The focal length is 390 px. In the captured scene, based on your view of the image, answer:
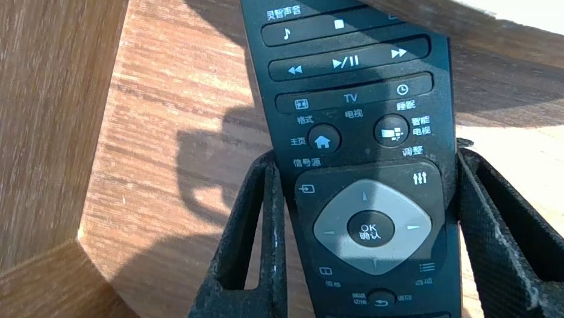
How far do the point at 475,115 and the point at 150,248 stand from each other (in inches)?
6.19

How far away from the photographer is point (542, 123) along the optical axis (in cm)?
15.5

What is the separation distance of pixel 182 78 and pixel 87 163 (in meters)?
0.059

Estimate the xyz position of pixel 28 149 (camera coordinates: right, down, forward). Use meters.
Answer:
(-0.091, -0.003, 0.140)

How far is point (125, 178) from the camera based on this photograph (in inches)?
7.20

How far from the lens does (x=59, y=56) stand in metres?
0.142

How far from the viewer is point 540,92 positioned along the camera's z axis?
0.505 feet

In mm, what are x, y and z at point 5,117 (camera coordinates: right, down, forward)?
(-89, -13, 126)

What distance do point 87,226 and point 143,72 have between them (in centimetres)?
7.9

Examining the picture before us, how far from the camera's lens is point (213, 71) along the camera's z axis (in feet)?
0.563

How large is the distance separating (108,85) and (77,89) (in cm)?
2.1

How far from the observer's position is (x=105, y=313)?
176mm

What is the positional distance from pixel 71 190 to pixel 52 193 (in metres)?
0.012

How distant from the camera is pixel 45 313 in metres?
0.152

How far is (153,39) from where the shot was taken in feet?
0.570

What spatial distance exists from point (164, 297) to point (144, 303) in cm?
1.1

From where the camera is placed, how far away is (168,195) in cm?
18.1

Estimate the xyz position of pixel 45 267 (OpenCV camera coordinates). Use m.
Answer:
(-0.100, 0.046, 0.166)
